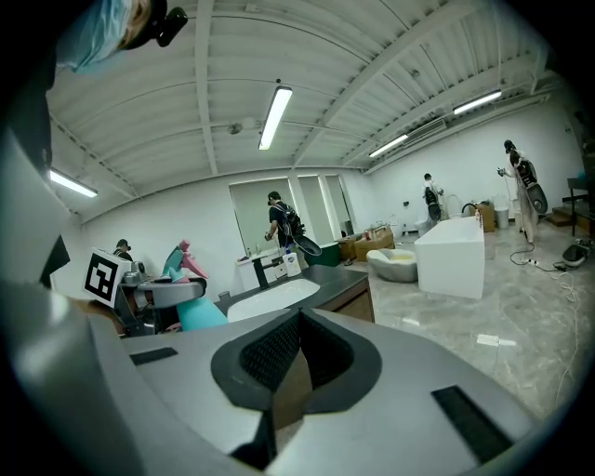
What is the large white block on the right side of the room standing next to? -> A white, rounded tub-like basin
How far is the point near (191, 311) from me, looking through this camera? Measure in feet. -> About 0.6 feet.
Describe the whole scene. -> A wide fisheye view shows a bright room with white walls, a ribbed white ceiling with strip lights, and a shiny grey floor. Several people wearing dark caps, some with gear on their backs, are standing around the room among basins, boxes and counters. A grey gripper with dark jaws fills the bottom of the view.
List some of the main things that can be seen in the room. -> People, ceiling lights, cardboard boxes, a white block, a basin, a black-and-white marker, cables
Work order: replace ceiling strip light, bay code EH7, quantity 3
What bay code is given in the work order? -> EH7
